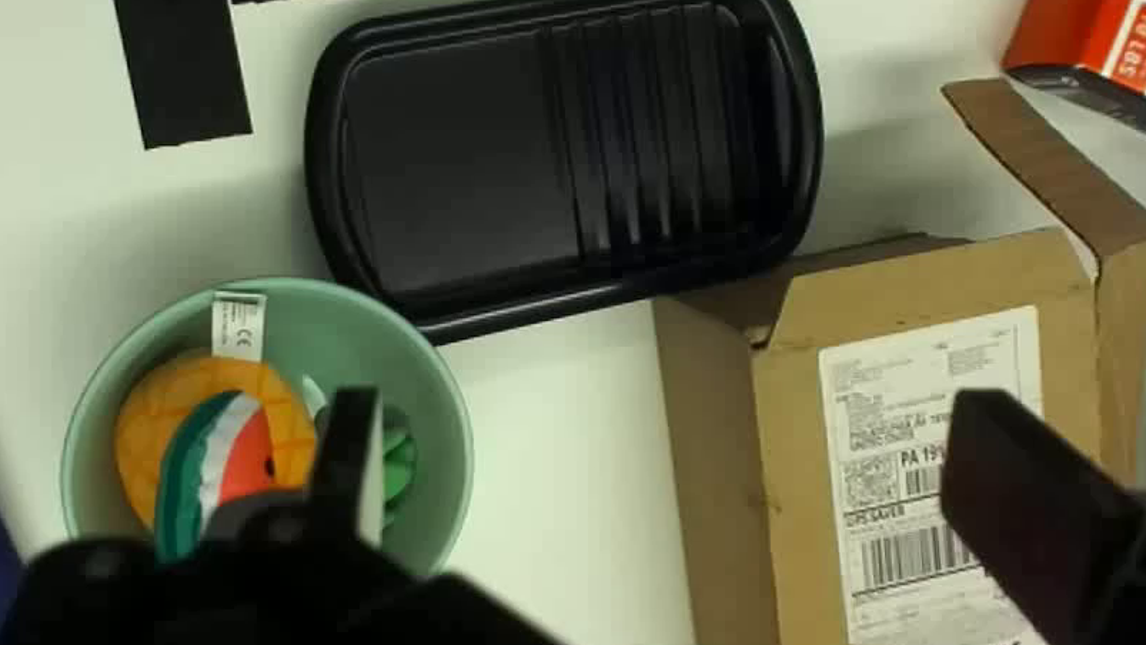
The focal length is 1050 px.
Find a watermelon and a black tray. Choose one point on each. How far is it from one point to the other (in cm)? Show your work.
Watermelon: at (206, 475), depth ~ 38.6 cm
Black tray: at (453, 177), depth ~ 50.6 cm
Offset across the image ~ 15.3 cm
Depth offset = 50.6 - 38.6 = 12.0 cm
Straight-line distance = sqrt(offset across the image**2 + depth offset**2) = sqrt(15.3**2 + 12.0**2) = 19.4 cm
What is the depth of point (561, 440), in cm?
54.8
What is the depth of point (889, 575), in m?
0.464
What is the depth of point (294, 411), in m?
0.432
